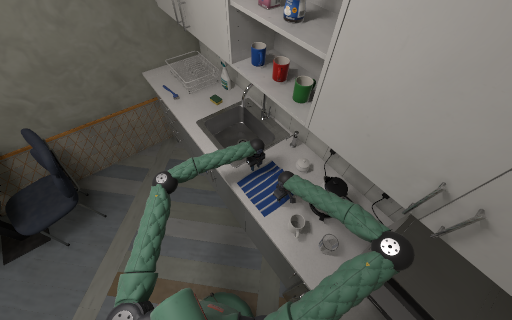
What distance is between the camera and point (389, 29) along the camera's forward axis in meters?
0.50

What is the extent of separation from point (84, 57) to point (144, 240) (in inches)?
64.40

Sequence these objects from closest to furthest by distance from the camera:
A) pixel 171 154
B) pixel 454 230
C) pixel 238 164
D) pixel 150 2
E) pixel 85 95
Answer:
pixel 454 230 < pixel 238 164 < pixel 150 2 < pixel 85 95 < pixel 171 154

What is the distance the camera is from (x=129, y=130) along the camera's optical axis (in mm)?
2293

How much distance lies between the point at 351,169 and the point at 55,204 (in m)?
2.23

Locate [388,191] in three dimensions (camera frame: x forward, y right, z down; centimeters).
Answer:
(72.6, 45.4, 10.8)

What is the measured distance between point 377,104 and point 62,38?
81.17 inches

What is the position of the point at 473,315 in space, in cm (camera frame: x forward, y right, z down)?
(74.1, 76.0, 54.3)

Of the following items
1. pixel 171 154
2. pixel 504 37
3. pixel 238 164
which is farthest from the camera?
pixel 171 154

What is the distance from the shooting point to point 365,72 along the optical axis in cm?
59.1

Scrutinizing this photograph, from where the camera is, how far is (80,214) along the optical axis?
82.71 inches

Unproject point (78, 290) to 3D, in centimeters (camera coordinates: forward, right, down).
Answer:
(173.2, -145.1, 106.6)

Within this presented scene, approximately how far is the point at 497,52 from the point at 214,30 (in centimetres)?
111.4

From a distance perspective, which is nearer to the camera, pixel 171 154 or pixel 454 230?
pixel 454 230

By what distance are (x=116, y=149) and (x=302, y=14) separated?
2361mm

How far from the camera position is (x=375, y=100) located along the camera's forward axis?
60.7 centimetres

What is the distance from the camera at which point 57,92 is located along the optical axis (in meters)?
1.69

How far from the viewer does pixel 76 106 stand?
183.5 centimetres

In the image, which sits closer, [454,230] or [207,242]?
[454,230]

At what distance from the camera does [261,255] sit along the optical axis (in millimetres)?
1932

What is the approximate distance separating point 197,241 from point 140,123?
140.5cm

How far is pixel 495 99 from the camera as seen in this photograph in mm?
413

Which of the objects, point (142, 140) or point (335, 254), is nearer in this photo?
point (335, 254)
